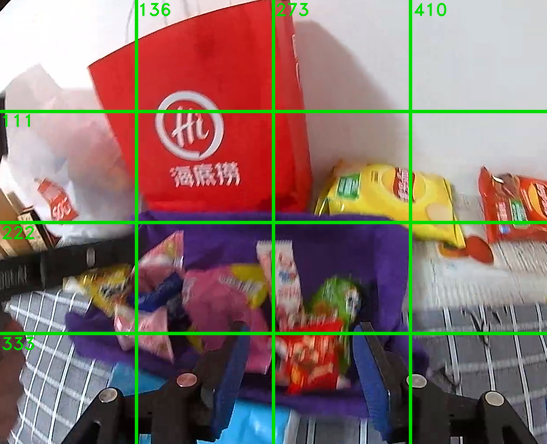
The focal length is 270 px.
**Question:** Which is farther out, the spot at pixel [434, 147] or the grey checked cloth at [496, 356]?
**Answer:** spot at pixel [434, 147]

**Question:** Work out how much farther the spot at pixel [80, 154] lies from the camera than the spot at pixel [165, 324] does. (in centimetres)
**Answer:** 7.8

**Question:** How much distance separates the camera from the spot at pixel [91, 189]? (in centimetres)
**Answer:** 33.0

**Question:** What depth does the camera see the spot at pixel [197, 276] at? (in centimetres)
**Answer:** 24.5

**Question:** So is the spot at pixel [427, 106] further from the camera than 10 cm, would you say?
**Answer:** Yes

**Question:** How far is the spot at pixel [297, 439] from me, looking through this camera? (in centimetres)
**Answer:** 16.3

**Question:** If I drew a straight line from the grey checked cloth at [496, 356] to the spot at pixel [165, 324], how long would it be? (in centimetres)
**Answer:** 31.8

